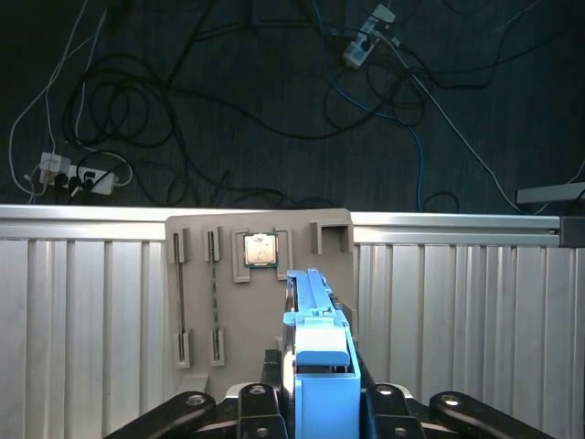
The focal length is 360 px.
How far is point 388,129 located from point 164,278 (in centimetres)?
101.4

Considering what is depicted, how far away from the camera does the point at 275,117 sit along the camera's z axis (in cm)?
119.4

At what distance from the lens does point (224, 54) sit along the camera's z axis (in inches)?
46.15

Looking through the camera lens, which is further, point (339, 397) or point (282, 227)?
point (282, 227)

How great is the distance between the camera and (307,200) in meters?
1.206

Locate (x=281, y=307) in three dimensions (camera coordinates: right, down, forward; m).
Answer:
(-0.013, 0.093, 0.402)

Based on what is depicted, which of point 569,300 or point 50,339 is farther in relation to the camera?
point 569,300

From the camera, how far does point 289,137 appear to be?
1199 mm

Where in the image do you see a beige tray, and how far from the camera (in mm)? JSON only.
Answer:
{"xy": [196, 303], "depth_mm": 392}

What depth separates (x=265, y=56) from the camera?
118.1 cm

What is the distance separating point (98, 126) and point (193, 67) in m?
0.360

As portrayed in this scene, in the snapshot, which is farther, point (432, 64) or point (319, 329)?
point (432, 64)

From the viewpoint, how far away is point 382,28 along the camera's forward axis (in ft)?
3.914

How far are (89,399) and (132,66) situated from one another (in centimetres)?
107.5

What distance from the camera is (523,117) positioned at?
123.3cm

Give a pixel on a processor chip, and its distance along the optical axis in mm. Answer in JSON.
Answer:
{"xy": [260, 250], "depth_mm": 389}

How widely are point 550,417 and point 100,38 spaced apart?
4.704 ft

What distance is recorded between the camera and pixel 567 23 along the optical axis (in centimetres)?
124.0

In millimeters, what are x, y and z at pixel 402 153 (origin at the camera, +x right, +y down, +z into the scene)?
(372, -238, 1221)
